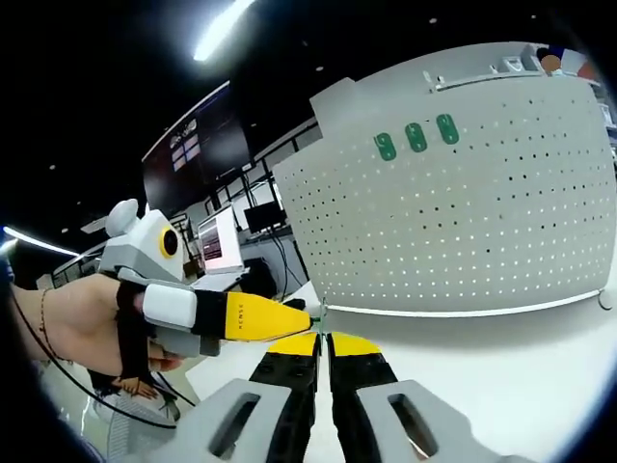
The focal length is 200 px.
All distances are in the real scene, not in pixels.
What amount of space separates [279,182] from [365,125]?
242 millimetres

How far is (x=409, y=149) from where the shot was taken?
0.26 metres

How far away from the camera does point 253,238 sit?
294.6cm

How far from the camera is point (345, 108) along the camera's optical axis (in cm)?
252.0

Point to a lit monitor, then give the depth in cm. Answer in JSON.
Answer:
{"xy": [209, 243], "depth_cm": 78.6}

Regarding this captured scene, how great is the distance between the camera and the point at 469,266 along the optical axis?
261 millimetres

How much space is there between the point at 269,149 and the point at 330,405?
4.80 meters

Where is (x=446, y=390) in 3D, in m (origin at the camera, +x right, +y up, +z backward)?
(0.167, -0.202, -0.172)

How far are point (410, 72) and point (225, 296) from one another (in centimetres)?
313.9

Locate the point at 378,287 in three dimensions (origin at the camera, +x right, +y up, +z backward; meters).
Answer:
(0.115, -0.102, -0.387)

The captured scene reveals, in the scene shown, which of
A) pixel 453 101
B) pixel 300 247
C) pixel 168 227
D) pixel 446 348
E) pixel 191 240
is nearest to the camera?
pixel 168 227

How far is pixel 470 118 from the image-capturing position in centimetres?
18.6

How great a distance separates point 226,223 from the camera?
0.69 meters

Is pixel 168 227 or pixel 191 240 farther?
pixel 191 240

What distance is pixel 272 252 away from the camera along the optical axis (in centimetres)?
250.4

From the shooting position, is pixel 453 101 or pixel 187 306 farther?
pixel 453 101

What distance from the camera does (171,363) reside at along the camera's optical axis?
12.2 cm

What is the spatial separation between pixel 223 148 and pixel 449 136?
23.78 inches
